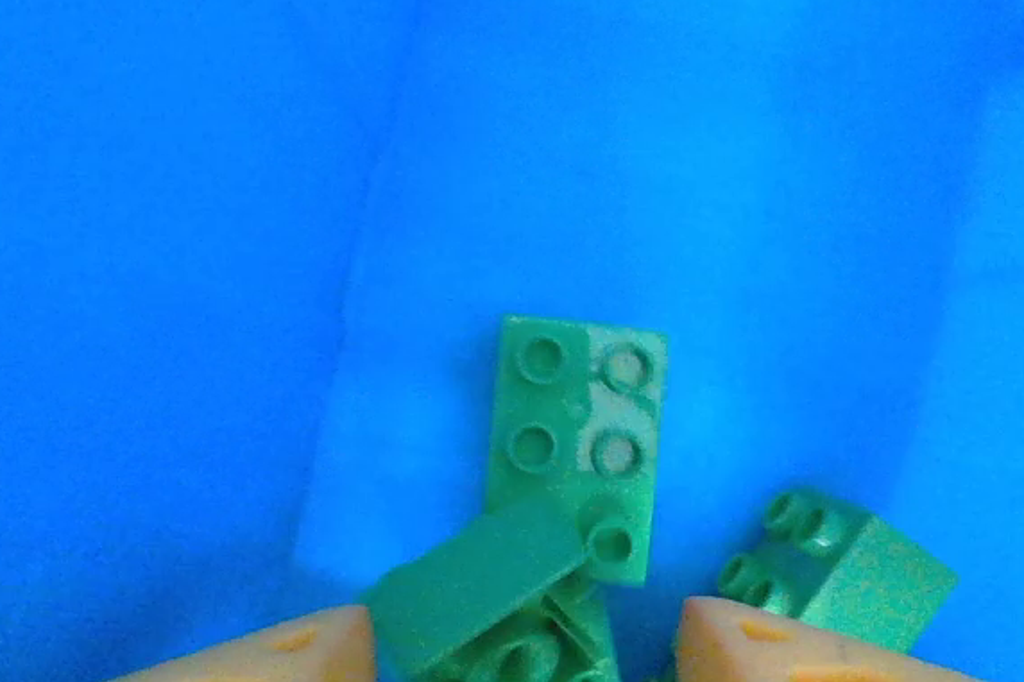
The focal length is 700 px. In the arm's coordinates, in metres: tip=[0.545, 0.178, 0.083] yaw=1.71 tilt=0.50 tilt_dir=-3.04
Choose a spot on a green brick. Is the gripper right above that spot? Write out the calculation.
Green brick: at (579, 392)
Spot straight below the gripper: (526, 628)
Offset right in the picture ~ 0.011 m
Offset up in the picture ~ 0.033 m
Picture right, in the arm's axes = (cos(yaw), sin(yaw)) = (cos(1.71), sin(1.71)) = (-0.139, 0.990)
Picture up, in the arm's axes = (-sin(yaw), cos(yaw)) = (-0.990, -0.139)
Move = offset right * picture right + offset up * picture up = 0.011 * (-0.139, 0.990) + 0.033 * (-0.990, -0.139) = (-0.034, 0.006) m
New position = tip + move = (0.545, 0.178) + (-0.034, 0.006) = (0.511, 0.184) m
Length of the move = sqrt((-0.034)**2 + 0.006**2) = 0.035 m
Lined up (within 0.02 m)? 0.035 >= 0.02, so no
